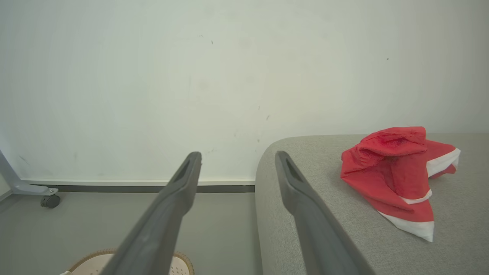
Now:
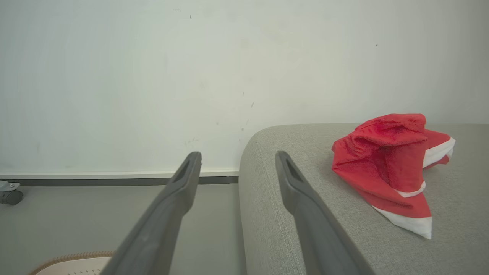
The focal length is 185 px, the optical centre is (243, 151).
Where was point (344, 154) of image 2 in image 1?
[351, 164]
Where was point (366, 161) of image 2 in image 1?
[373, 170]
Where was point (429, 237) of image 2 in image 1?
[431, 240]
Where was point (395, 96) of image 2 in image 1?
[409, 107]
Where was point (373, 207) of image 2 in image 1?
[379, 212]
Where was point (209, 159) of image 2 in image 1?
[226, 168]
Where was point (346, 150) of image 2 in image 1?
[352, 160]
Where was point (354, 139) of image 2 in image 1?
[359, 150]
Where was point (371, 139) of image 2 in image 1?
[374, 150]
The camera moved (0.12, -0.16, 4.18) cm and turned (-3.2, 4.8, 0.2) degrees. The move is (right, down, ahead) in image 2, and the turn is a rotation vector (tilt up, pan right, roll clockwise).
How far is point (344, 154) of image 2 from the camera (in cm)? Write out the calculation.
Match in image 1: (351, 164)
Lens distortion: small
Without the rotation = (351, 164) rotated by (3.2, -4.8, -0.2) degrees = (331, 153)
Parallax in x = 331 − 344 = -13 px
Pixels from centre = 331 − 243 = 88 px
Depth = (focal length × move right − pixels from centre × move ahead) ÷ parallax = (185 × 0.12 − 88 × 4.18) ÷ (-13) = (22.2 − 367.84) ÷ (-13) = -345.64 ÷ (-13) = 26.6 cm
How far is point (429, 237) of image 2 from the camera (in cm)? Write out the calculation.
Match in image 1: (431, 240)
Lens distortion: too large to triangulate
Estimated depth ≈ 20.5 cm
